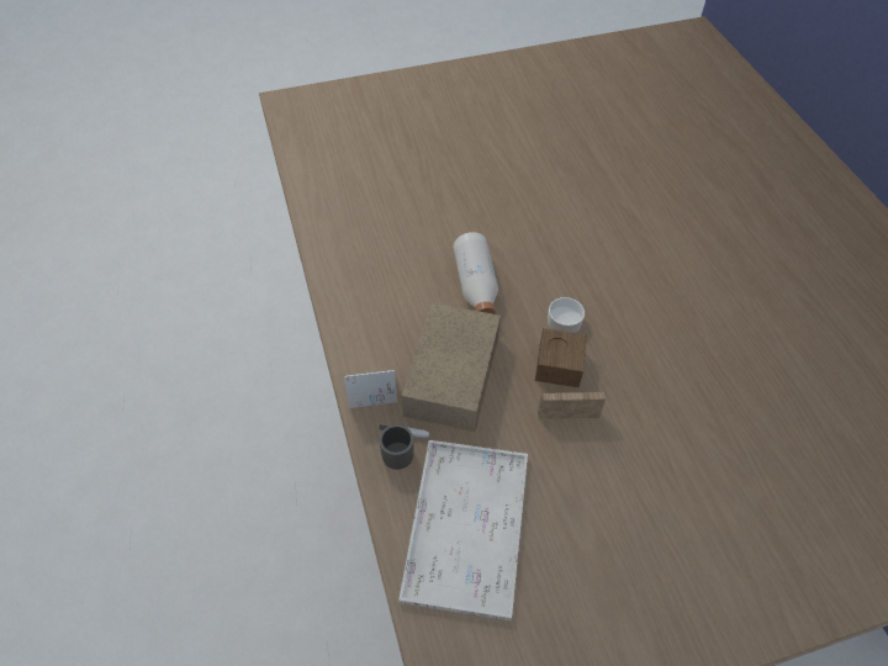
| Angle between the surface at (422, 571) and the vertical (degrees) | 90° |
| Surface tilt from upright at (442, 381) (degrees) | 90° |
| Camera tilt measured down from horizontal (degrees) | 53° |
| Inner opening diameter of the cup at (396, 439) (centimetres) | 4 centimetres |
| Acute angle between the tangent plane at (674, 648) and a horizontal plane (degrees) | 0° |
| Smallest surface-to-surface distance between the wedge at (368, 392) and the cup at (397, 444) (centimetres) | 6 centimetres |
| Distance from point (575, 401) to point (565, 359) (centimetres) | 7 centimetres |
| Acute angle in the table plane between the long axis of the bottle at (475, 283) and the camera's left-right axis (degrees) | 82° |
